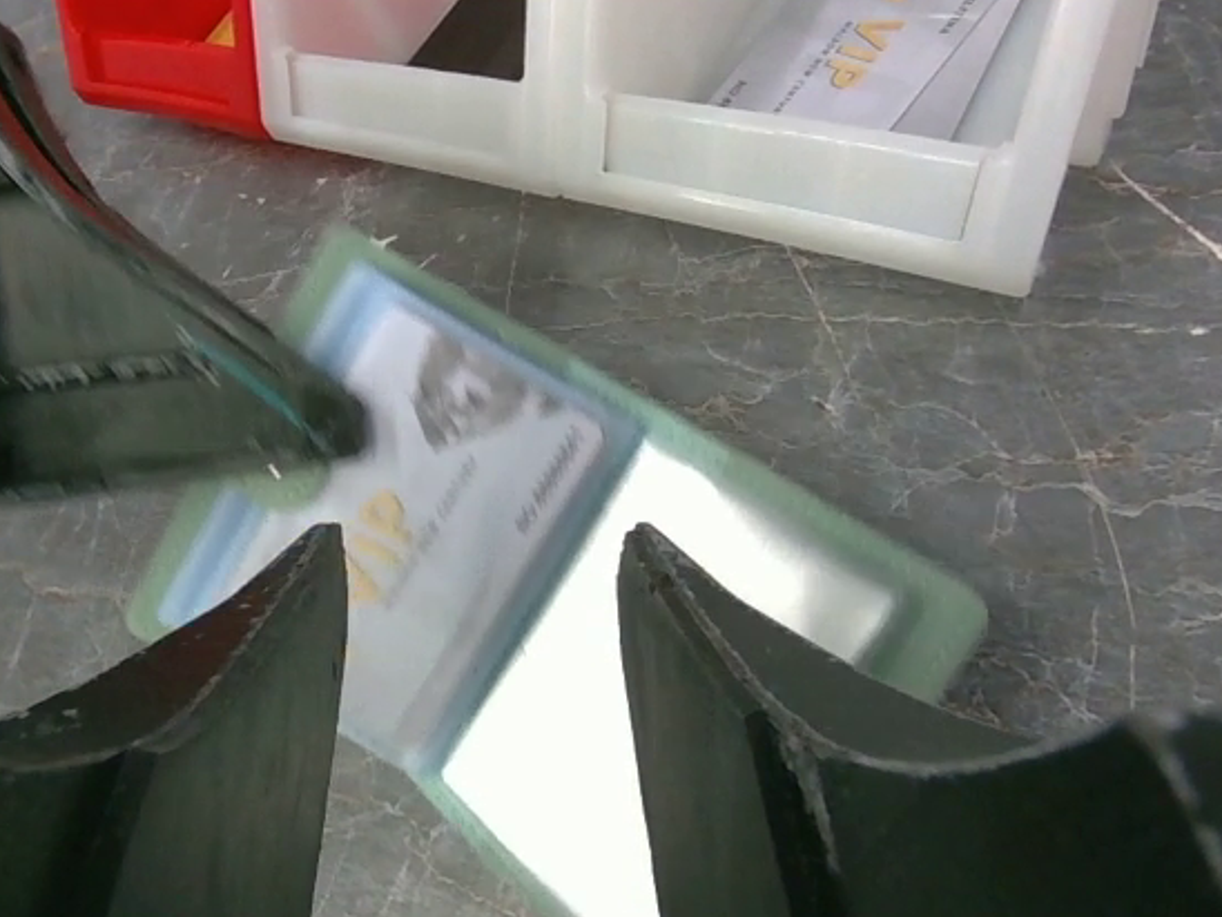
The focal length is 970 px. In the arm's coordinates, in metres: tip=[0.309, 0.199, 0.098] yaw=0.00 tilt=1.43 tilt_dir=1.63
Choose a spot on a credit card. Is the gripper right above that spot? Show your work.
Credit card: pixel (848, 56)
Where the gripper would land: (602, 661)
Error right in the picture ≈ 0.079 m
Error up in the picture ≈ 0.173 m
Picture right, in the arm's axes = (cos(yaw), sin(yaw)) = (cos(0.00), sin(0.00)) = (1.000, 0.000)
Picture up, in the arm's axes = (-sin(yaw), cos(yaw)) = (0.000, 1.000)
Move = error right × picture right + error up × picture up = 0.079 × (1.000, 0.000) + 0.173 × (0.000, 1.000) = (0.079, 0.173) m
Goal = tip + move = (0.309, 0.199) + (0.079, 0.173) = (0.388, 0.372) m
Distance to move = √(0.079² + 0.173²) = 0.190 m
Lined up (within 0.02 m)? 0.190 ≥ 0.02, so no
